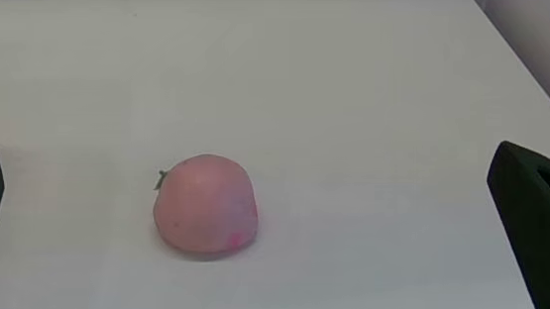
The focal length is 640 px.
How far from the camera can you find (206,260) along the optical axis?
1.167ft

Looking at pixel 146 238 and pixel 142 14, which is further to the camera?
pixel 142 14

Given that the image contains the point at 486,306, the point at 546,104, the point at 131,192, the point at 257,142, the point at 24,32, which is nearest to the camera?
the point at 486,306

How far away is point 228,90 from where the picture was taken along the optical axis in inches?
20.22

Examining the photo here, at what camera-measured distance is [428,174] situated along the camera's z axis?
0.435 m

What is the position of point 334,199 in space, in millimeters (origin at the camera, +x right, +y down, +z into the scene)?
(35, 29, 408)

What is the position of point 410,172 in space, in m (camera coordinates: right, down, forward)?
(0.087, 0.013, 0.436)

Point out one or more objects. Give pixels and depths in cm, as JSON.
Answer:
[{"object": "peach", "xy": [205, 206], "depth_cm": 33.6}, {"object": "table", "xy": [343, 60], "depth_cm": 56.4}]

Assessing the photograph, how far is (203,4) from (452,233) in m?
0.376

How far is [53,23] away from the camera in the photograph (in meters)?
0.603

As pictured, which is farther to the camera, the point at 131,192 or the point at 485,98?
the point at 485,98

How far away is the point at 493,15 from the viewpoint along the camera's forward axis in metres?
0.723

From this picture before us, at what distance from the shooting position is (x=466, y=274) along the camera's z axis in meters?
0.361

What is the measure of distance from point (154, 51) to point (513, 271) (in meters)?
0.346

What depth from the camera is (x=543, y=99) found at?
0.525 metres

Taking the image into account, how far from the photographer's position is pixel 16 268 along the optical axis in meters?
0.339

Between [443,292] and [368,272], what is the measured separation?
0.130 feet

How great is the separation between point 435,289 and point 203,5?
40.6 centimetres
